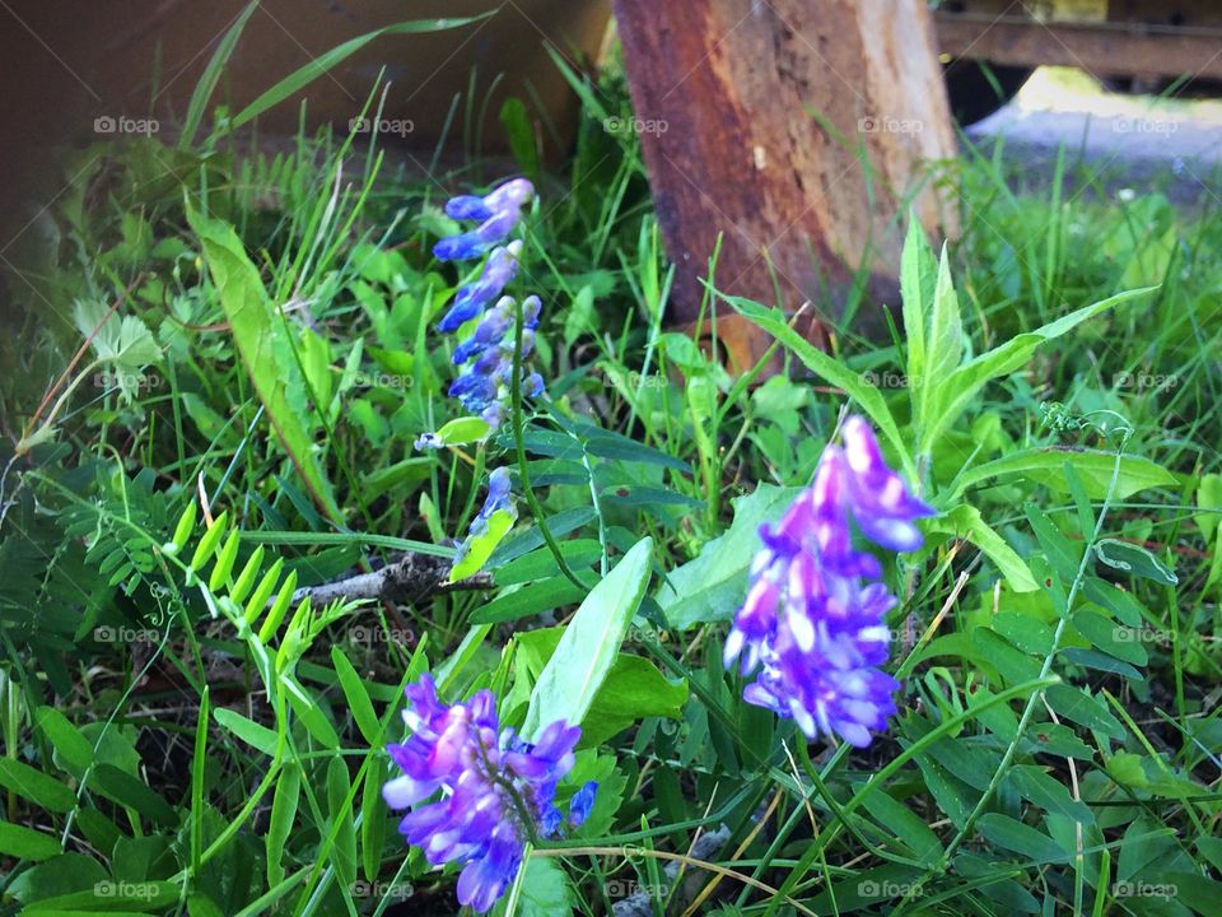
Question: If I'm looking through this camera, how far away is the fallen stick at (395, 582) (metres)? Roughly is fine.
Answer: About 0.39 m

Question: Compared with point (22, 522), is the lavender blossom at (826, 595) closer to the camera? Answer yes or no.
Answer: Yes

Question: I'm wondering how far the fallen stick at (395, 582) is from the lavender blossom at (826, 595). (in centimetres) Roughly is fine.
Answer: About 15 cm

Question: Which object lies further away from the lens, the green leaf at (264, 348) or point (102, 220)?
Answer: Point (102, 220)

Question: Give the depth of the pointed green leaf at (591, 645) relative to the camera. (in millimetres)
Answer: About 298 mm

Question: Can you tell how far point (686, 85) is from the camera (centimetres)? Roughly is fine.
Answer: About 55 cm

